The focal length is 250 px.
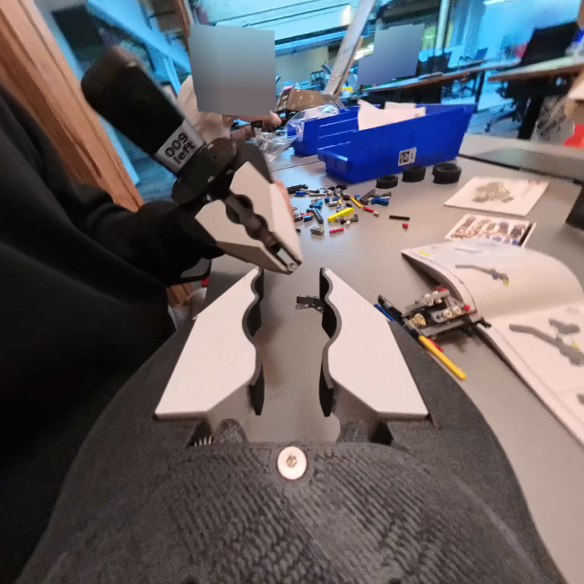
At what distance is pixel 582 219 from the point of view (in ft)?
0.927

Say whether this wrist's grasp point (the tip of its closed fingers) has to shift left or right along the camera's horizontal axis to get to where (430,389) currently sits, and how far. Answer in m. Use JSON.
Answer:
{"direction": "right", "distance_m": 0.038}

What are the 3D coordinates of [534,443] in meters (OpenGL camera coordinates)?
(0.142, -0.088, -0.144)

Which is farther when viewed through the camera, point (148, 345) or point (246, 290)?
point (148, 345)

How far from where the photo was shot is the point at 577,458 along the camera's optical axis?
0.443 ft

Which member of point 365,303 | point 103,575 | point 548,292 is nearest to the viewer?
point 103,575

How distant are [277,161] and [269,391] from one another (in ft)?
2.909

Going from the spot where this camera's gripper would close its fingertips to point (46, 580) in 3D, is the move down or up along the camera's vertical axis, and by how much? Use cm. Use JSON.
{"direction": "down", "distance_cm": 6.0}

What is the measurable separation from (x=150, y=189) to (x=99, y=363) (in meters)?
4.722

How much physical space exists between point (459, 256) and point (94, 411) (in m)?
0.363

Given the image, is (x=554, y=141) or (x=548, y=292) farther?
(x=554, y=141)

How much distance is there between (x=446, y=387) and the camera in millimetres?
69

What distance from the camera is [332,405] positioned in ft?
0.245

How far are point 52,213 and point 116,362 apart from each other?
13.8 cm

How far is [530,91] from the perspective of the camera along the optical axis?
159.4 centimetres

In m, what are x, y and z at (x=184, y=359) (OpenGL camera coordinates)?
(-0.034, -0.021, -0.077)

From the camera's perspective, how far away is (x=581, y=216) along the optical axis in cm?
28.3

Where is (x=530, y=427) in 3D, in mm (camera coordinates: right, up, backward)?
(145, -83, -149)

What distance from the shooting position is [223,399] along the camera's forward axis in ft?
0.214

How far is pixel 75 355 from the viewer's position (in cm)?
18.3

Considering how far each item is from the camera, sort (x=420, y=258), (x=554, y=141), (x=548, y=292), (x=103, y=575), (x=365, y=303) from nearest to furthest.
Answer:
(x=103, y=575) < (x=365, y=303) < (x=548, y=292) < (x=420, y=258) < (x=554, y=141)

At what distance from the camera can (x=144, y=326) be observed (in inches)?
9.95

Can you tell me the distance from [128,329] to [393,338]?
9.43 inches

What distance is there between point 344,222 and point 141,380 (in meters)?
0.388

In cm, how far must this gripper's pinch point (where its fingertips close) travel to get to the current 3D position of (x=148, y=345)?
18.7

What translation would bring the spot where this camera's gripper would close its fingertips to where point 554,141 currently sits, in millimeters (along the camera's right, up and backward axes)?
(2122, 1197, -1825)

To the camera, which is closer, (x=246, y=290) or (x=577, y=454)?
(x=246, y=290)
